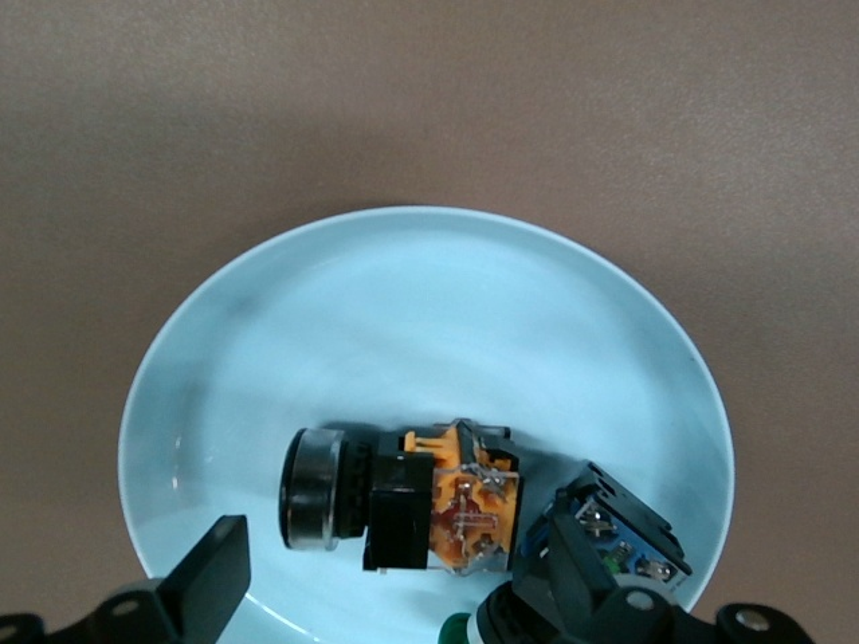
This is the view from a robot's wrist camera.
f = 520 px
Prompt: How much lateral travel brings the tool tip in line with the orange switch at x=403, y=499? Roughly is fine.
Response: 2 mm to the right

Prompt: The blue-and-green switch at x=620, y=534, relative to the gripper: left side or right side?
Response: right

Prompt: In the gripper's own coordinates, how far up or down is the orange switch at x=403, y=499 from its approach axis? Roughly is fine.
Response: 16 mm up

